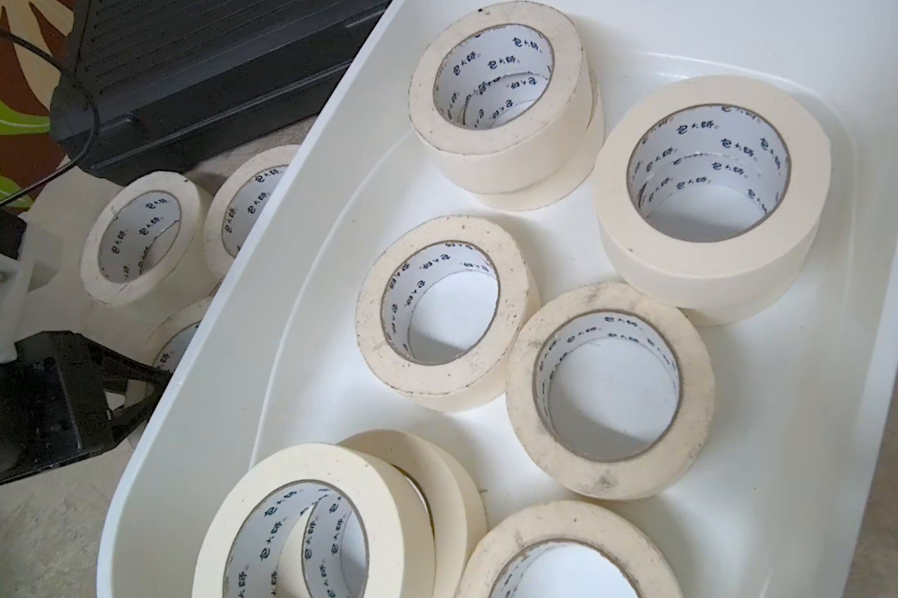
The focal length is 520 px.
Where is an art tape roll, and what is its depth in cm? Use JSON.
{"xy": [720, 146], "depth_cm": 30.4}
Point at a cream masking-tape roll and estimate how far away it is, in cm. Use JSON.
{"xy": [318, 482], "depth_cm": 26.3}
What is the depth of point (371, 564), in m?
0.241
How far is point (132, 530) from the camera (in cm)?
26.7
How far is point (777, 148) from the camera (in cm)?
26.7
